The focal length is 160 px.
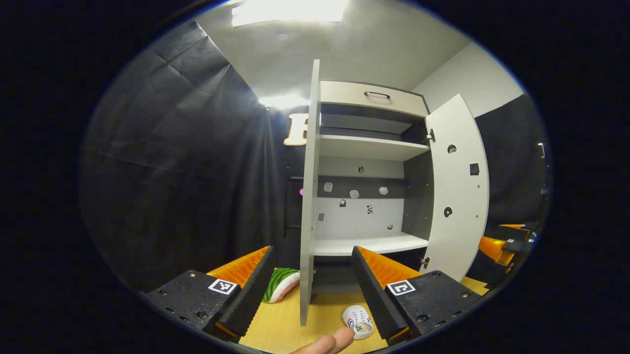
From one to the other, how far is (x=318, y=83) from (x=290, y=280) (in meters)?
0.800

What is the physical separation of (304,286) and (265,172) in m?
0.914

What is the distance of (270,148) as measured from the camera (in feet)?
3.432

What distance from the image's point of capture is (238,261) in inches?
3.95

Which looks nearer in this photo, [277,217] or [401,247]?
[401,247]

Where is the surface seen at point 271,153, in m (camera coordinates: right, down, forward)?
(-0.296, -0.202, 1.044)

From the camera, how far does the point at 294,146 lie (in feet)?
3.462

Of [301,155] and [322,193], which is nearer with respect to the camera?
[322,193]

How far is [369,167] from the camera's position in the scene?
0.737 m

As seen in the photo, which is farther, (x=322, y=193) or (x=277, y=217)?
(x=277, y=217)

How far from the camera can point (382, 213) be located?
72.0cm

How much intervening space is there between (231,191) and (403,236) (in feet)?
2.941

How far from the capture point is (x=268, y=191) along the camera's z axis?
3.365 ft

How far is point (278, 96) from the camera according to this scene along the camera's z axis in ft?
3.620

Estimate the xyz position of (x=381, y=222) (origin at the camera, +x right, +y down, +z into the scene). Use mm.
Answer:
(340, 250, 717)

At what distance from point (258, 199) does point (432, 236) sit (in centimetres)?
99.4

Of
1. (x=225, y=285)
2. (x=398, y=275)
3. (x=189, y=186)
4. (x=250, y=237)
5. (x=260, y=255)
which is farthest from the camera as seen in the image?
(x=250, y=237)

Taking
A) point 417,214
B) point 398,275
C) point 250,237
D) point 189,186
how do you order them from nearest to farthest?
point 398,275 → point 189,186 → point 417,214 → point 250,237

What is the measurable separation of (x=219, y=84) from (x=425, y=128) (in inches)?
37.54

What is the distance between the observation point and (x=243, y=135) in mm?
833

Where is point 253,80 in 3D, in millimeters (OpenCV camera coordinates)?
(-570, -1053, 1122)

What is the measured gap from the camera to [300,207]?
102.1cm

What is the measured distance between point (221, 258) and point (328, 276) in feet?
1.771
